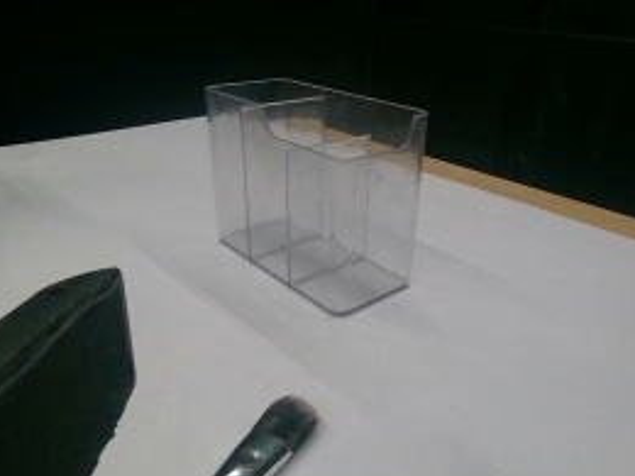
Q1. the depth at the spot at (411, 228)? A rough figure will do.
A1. About 29 cm

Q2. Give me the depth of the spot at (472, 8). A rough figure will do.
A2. About 163 cm

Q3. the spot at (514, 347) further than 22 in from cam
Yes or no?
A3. No

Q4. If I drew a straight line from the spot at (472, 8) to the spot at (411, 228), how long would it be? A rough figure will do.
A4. About 158 cm

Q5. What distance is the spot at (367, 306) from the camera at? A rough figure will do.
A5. About 29 cm

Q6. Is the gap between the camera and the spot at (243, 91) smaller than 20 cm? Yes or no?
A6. No

